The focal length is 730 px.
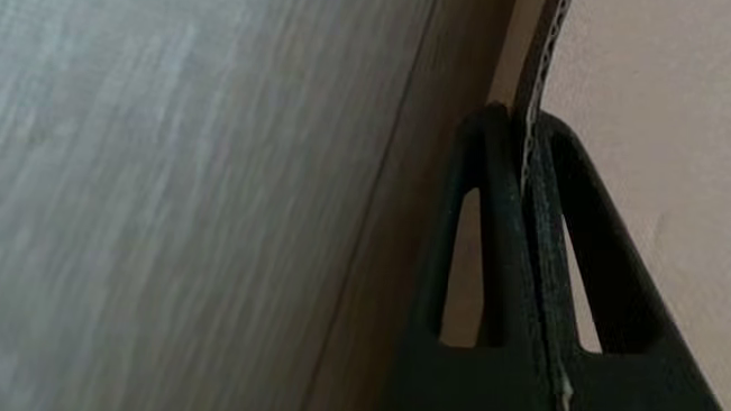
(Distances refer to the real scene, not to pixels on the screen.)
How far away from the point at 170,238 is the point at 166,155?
0.73 inches

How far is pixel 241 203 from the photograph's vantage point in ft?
0.568

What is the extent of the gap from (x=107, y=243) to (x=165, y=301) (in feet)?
0.060

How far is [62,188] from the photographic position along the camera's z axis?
164 millimetres

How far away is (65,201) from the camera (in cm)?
16.4

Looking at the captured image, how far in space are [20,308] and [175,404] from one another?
0.131ft

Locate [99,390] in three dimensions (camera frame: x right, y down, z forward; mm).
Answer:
(-58, 41, 172)

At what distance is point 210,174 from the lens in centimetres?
17.0

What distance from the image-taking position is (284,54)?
0.556ft

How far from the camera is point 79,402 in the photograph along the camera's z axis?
172 mm

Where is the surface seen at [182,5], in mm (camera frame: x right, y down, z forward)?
(-40, -44, 164)

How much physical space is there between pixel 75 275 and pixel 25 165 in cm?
2.6

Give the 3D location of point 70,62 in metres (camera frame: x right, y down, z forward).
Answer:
(-0.062, -0.030, 0.160)

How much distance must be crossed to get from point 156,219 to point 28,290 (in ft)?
0.097

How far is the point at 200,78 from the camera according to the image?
0.548 feet

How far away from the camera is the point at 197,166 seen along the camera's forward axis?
0.553 feet

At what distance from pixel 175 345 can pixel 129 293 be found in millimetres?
16

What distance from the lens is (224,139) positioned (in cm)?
16.9
